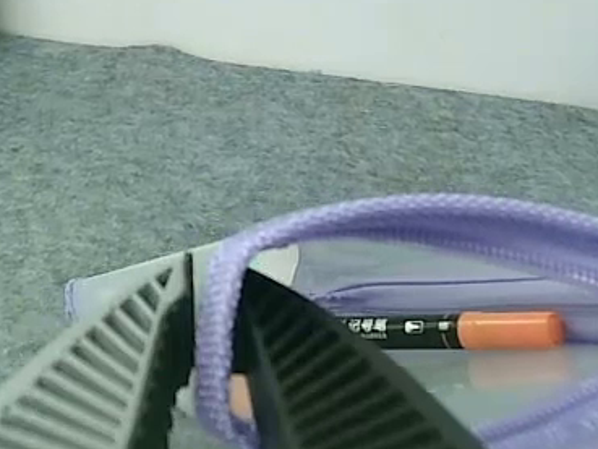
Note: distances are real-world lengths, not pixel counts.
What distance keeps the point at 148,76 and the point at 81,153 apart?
92mm

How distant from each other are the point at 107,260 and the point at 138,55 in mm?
197

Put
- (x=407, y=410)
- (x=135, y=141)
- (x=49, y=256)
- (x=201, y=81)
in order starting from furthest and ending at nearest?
(x=201, y=81), (x=135, y=141), (x=49, y=256), (x=407, y=410)

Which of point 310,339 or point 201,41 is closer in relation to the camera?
point 310,339

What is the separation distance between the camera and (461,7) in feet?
1.551

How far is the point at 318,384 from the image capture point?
10.3 centimetres

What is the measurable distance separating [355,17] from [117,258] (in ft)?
0.781

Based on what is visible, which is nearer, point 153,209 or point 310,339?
point 310,339

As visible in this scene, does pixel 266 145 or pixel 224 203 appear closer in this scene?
pixel 224 203

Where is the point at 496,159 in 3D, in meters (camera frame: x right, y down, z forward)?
(0.120, -0.040, 0.453)

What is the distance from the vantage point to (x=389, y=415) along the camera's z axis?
9.5 centimetres

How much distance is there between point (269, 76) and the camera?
1.624 feet

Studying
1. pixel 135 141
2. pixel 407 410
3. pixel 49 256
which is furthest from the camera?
pixel 135 141

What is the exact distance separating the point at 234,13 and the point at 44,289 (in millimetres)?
241

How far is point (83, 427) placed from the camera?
0.091 metres

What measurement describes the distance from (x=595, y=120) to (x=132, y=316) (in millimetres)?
455

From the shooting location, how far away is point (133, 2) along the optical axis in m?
0.480

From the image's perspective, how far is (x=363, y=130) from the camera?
0.459m

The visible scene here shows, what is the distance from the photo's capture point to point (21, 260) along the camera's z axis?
0.341 metres

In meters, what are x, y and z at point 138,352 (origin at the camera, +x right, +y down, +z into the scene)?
(-0.023, 0.018, 0.107)

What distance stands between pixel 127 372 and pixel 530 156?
0.400m

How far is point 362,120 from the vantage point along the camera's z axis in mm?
467

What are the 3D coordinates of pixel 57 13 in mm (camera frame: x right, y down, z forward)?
(-167, -145, 487)
